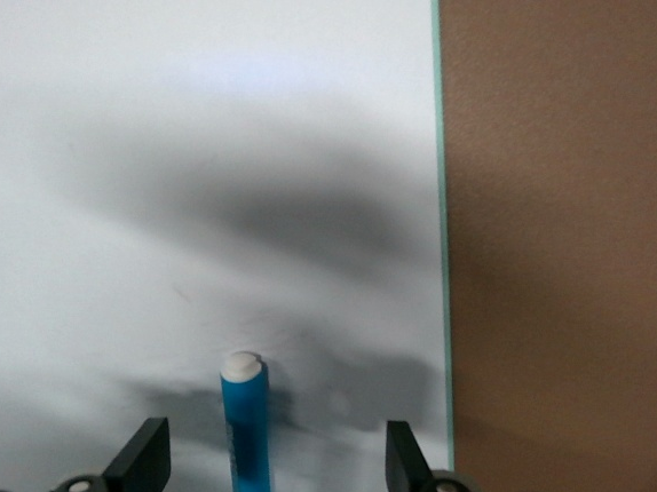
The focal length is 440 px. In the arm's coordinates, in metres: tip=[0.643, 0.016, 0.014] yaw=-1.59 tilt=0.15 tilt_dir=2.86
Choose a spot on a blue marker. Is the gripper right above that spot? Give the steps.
Blue marker: at (243, 374)
Where the gripper would land: (284, 416)
Gap right in the image ≈ -0.013 m
Gap up in the image ≈ 0.023 m
Image right, in the arm's axes = (cos(yaw), sin(yaw)) = (cos(-1.59), sin(-1.59)) = (-0.019, -1.000)
Image up, in the arm's axes = (-sin(yaw), cos(yaw)) = (1.000, -0.019)
Move = gap right × image right + gap up × image up = -0.013 × (-0.019, -1.000) + 0.023 × (1.000, -0.019) = (0.023, 0.013) m
Target = tip + move = (0.643, 0.016) + (0.023, 0.013) = (0.666, 0.029) m
Distance to move = √(0.023² + 0.013²) = 0.026 m
Lined up (within 0.02 m)? 0.026 ≥ 0.02, so no
